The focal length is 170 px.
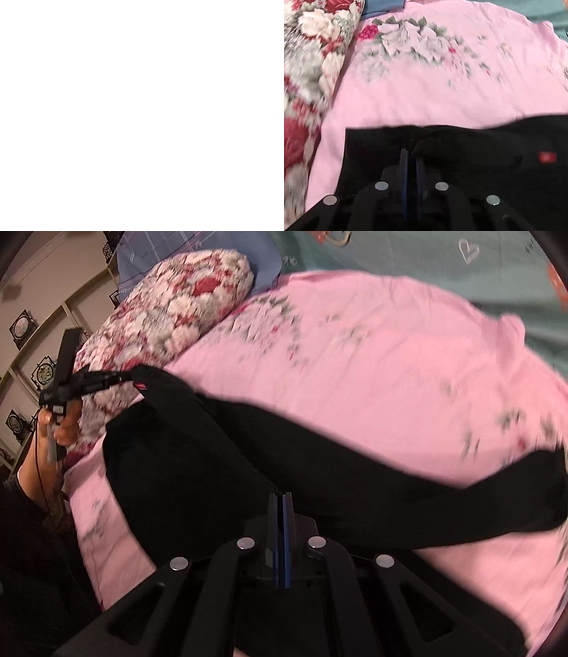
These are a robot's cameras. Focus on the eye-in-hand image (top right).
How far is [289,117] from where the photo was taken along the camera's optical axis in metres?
0.14

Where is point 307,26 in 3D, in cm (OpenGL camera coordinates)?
(-18.0, 13.9, -18.1)

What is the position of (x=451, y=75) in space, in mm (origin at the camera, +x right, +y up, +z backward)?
(49, 74, -305)

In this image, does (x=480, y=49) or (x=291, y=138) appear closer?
(x=291, y=138)

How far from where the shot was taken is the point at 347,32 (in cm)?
25.5

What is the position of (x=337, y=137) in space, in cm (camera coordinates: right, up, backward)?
(-12.4, -3.1, -21.1)

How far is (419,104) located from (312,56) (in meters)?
0.18

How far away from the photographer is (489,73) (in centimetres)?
32.5

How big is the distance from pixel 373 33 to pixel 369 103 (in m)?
0.20

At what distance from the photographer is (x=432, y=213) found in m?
0.06

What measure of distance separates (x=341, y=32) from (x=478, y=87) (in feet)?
0.88

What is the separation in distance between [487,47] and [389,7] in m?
0.27

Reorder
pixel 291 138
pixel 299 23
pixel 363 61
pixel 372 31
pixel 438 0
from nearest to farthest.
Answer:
pixel 291 138, pixel 299 23, pixel 363 61, pixel 372 31, pixel 438 0

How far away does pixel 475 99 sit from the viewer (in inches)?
11.14

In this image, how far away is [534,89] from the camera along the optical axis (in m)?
0.33

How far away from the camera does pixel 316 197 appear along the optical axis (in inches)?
6.32

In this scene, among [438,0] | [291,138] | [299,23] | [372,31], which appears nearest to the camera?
[291,138]

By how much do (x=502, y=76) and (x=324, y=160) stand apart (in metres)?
0.36

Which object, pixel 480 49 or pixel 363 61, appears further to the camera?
pixel 480 49

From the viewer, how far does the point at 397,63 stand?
30.5cm

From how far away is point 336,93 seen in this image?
25.0 cm

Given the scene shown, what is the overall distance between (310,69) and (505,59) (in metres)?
0.40

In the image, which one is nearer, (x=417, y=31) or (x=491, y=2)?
(x=417, y=31)
